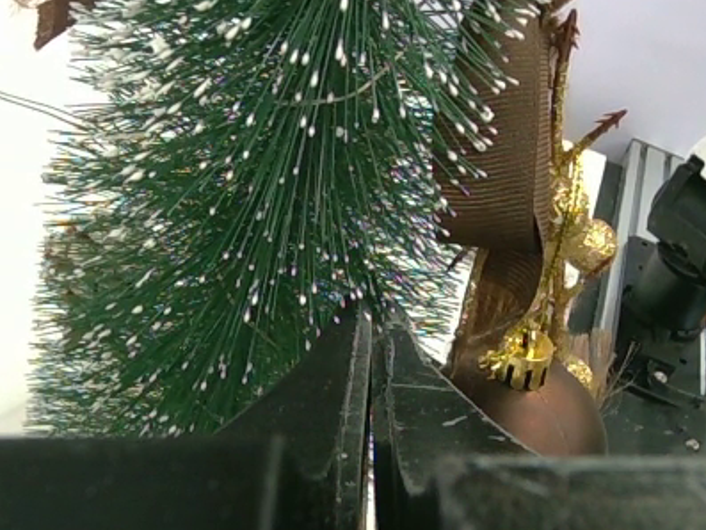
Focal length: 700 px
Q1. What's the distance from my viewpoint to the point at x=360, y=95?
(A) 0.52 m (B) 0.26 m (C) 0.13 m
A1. C

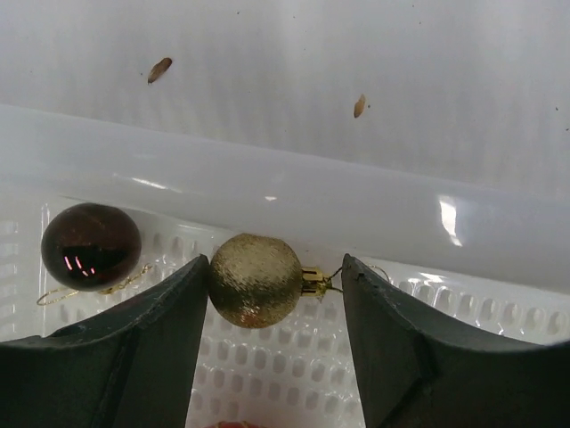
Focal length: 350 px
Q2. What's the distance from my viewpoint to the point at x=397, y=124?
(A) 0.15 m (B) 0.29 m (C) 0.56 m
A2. A

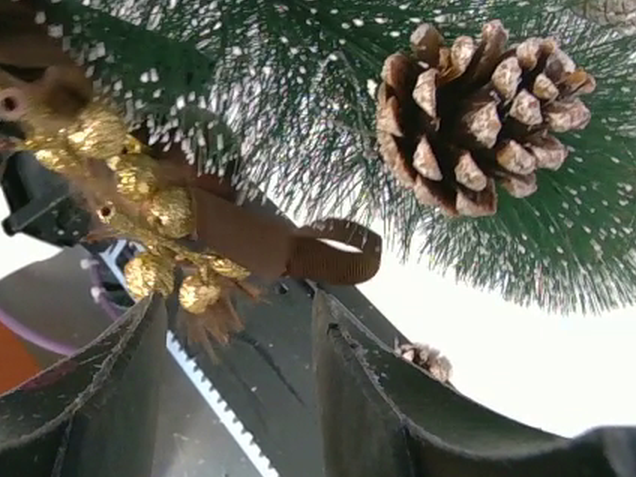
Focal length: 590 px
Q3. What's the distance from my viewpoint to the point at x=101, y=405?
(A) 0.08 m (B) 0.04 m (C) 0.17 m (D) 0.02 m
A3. A

